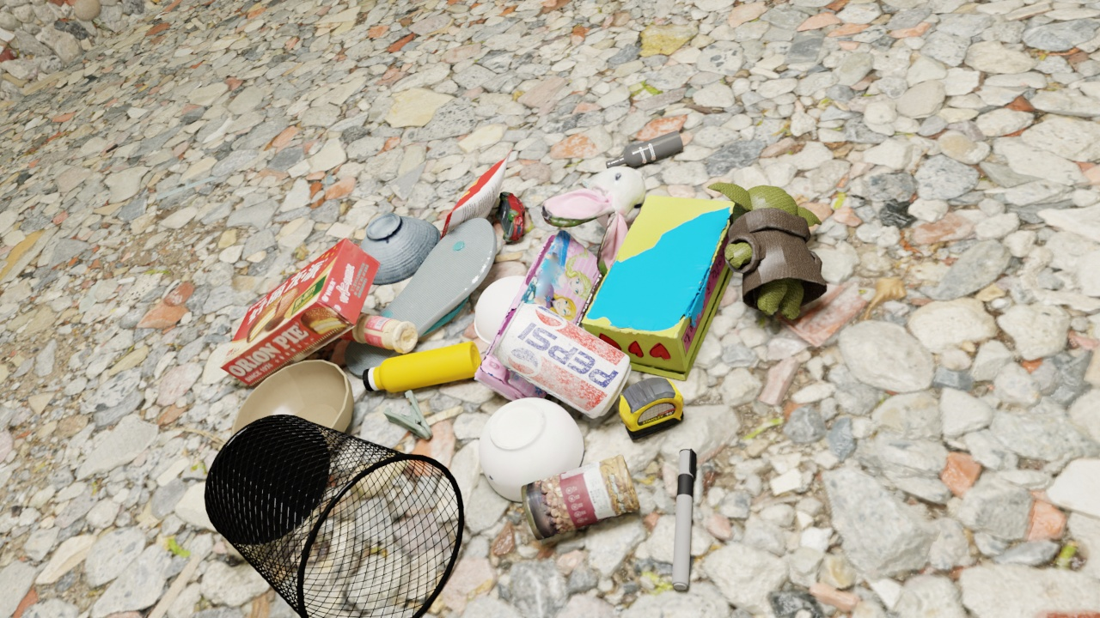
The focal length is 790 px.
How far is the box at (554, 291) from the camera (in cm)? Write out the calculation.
Opposite edges: (578, 241), (504, 397)
True size ≈ 20.5 cm
Apparent size = √((578 − 504)² + (397 − 241)²) = 173 px
Depth = focal length × true size ÷ apparent size = 790 × 20.5 ÷ 173 = 93.6 cm
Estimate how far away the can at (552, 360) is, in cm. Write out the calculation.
Opposite edges: (507, 326), (620, 392)
True size ≈ 14.1 cm
Apparent size = √((620 − 507)² + (392 − 326)²) = 131 px
Depth = focal length × true size ÷ apparent size = 790 × 14.1 ÷ 131 = 85.0 cm
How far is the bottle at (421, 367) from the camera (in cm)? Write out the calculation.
Opposite edges: (363, 381), (481, 357)
True size ≈ 14.7 cm
Apparent size = √((481 − 363)² + (381 − 357)²) = 120 px
Depth = focal length × true size ÷ apparent size = 790 × 14.7 ÷ 120 = 96.8 cm
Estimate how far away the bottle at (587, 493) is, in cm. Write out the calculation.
Opposite edges: (527, 519), (634, 484)
True size ≈ 11.0 cm
Apparent size = √((634 − 527)² + (519 − 484)²) = 113 px
Depth = focal length × true size ÷ apparent size = 790 × 11.0 ÷ 113 = 76.9 cm
